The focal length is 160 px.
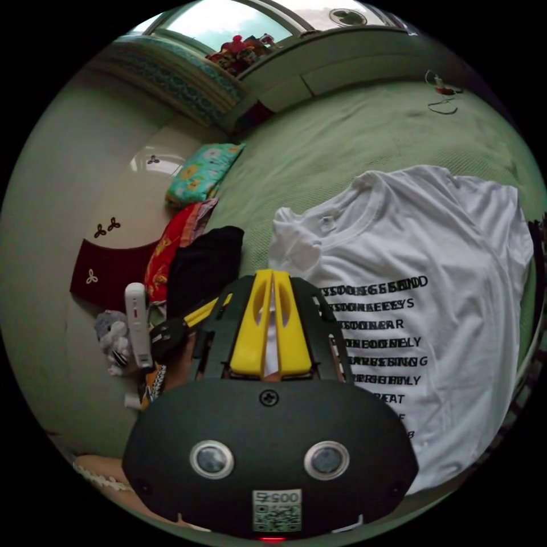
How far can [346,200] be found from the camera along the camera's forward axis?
26.3cm

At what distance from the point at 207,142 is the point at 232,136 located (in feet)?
0.913

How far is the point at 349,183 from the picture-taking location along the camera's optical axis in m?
0.283

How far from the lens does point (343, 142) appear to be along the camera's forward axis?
1.107 feet

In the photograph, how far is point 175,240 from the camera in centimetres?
66.3

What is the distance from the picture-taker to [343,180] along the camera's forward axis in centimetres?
29.6

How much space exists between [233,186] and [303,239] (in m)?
0.582

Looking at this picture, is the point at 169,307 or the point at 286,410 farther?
the point at 169,307

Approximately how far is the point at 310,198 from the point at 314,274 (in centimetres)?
19.1

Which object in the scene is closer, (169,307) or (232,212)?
(169,307)

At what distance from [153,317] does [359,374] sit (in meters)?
1.011

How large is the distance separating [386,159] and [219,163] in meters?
0.911

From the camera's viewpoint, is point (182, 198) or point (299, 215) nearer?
point (299, 215)

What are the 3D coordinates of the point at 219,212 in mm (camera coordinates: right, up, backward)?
(-254, 289, -658)

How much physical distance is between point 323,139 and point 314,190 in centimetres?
26.5

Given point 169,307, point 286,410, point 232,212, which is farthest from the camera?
point 232,212

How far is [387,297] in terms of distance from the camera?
19.2cm

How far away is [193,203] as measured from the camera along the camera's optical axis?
2.426 ft

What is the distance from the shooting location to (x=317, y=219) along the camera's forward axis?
0.954 ft

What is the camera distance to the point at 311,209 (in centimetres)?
31.2

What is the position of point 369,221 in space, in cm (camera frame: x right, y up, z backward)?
(16.0, 9.4, -23.2)

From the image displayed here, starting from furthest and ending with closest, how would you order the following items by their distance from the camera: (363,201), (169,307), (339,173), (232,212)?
(232,212) → (169,307) → (339,173) → (363,201)

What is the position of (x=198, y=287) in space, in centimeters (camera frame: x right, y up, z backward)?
(-19.6, -2.6, -37.5)
